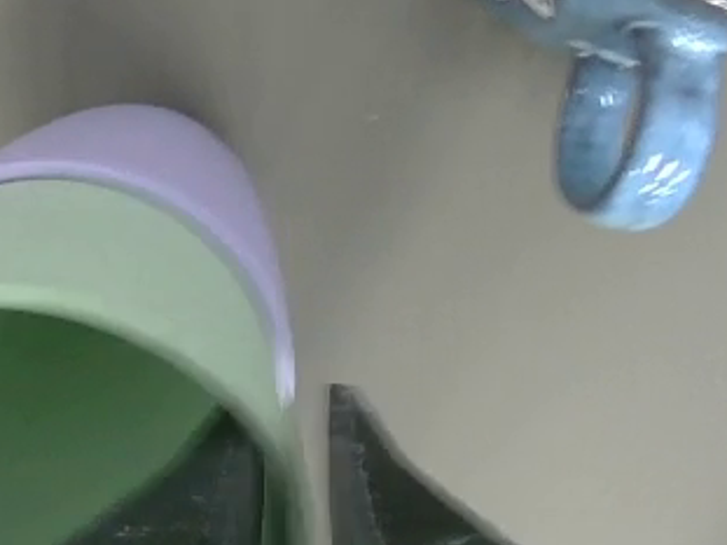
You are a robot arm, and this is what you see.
1. I'd like the distance from the camera to the spot at [115, 450]. In millimeters, please.
Roughly 176 millimetres from the viewpoint.
2. How much more distant from the viewpoint is the spot at [15, 19] than the spot at [613, 43] in millimeters?
Close to 43 millimetres.
3. The spot at [47, 330] — depth in millimeters?
Roughly 190 millimetres from the viewpoint.
4. I'm trying to tell which is farther from the camera, the spot at [99, 356] or the spot at [520, 543].
The spot at [520, 543] lies farther out.
5. Give me the depth of the spot at [111, 277]. In millimeters, please.
That's 115 millimetres.
